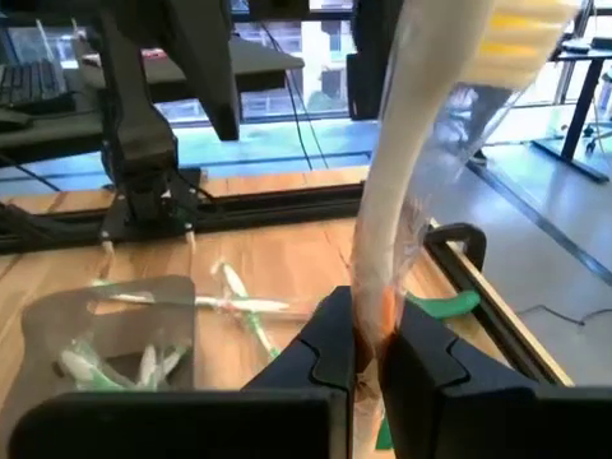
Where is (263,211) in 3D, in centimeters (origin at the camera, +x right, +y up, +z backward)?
(-6.3, 2.8, -62.7)

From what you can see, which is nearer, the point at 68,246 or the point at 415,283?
the point at 415,283

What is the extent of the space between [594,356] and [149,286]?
1681mm

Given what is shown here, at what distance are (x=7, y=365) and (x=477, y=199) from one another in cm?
259.9

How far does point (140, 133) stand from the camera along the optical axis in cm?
51.7

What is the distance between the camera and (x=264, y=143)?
3.393 metres

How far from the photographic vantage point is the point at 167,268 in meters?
0.533

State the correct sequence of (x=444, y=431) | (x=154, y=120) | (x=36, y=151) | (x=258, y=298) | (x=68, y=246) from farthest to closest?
(x=36, y=151)
(x=68, y=246)
(x=154, y=120)
(x=258, y=298)
(x=444, y=431)

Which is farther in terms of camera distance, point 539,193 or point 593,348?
point 539,193

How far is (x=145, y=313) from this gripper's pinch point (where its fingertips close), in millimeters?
324

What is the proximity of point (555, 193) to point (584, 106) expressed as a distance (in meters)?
0.818

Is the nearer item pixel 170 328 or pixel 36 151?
pixel 170 328

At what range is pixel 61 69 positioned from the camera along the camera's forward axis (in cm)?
107.3

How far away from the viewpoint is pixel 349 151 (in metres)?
3.215

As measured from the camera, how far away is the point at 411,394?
0.068 m

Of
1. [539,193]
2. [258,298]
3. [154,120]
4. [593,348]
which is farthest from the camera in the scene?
[539,193]

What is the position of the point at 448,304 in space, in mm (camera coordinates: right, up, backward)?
(146, -76, -416)

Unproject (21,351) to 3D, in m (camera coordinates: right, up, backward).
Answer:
(-0.282, -0.121, -0.422)

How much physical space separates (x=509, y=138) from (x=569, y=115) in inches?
36.61

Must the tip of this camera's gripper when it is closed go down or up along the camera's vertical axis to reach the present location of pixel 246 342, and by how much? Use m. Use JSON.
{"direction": "down", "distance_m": 0.096}

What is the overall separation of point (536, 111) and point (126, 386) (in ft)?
15.135

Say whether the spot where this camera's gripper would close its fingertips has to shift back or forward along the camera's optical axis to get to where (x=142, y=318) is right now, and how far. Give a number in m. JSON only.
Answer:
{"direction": "forward", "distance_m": 0.275}

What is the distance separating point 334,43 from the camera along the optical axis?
10.766 feet

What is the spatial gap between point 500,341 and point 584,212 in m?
2.492

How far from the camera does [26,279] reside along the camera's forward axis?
20.46 inches

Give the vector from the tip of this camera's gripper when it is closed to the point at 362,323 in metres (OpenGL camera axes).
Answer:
(-0.005, -0.001, 0.022)

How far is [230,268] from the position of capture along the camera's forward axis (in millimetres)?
515
